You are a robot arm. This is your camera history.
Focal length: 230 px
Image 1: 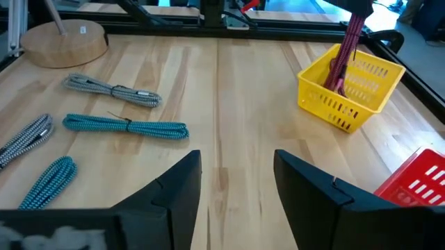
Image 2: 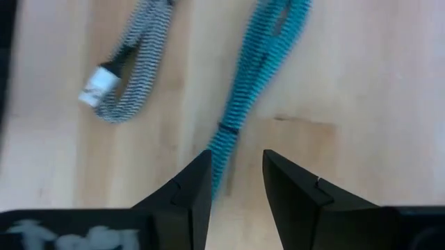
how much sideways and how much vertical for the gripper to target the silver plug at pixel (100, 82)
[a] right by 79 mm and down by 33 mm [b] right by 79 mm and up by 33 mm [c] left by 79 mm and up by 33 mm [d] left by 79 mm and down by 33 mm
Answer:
c
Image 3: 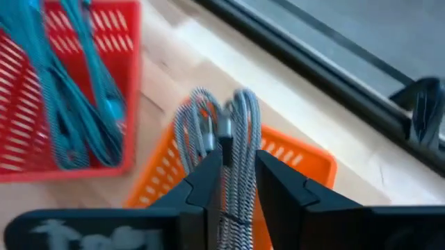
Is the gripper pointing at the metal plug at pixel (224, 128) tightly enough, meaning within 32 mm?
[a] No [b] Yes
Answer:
b
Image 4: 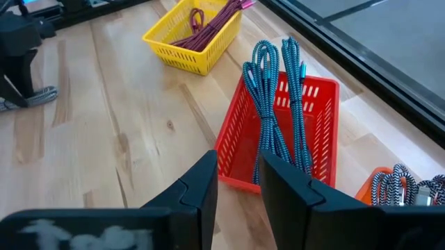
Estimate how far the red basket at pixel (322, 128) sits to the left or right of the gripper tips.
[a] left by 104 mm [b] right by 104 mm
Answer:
b
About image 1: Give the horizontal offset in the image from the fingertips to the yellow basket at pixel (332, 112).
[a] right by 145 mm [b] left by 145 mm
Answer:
a
